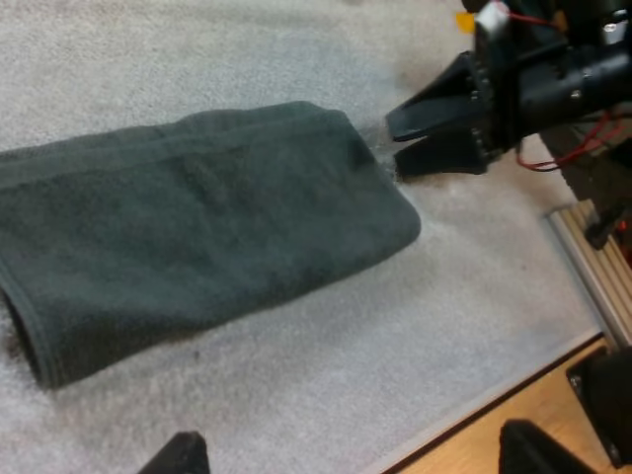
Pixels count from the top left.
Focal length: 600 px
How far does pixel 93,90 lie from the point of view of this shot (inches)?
About 14.7 inches
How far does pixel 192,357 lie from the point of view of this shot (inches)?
About 13.1 inches
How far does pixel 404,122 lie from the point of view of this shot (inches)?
About 17.2 inches
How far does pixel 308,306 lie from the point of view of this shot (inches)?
About 15.4 inches
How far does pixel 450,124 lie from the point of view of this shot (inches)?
About 16.8 inches
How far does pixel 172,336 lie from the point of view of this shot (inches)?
About 13.0 inches
